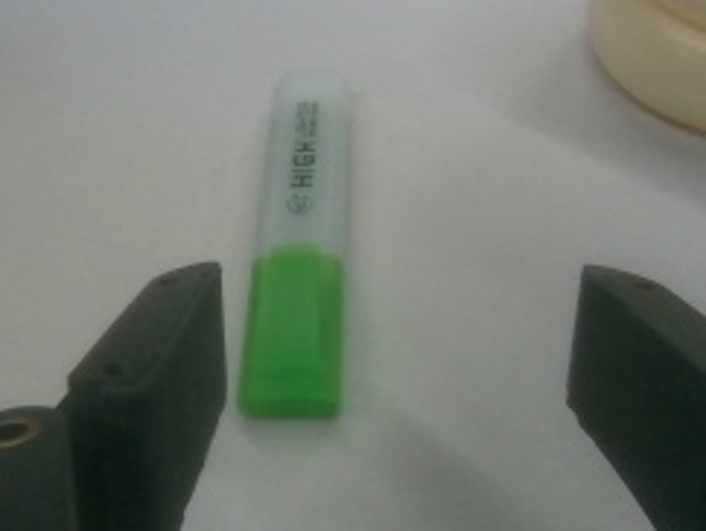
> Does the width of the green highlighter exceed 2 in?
No.
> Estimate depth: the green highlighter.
6.1 in.
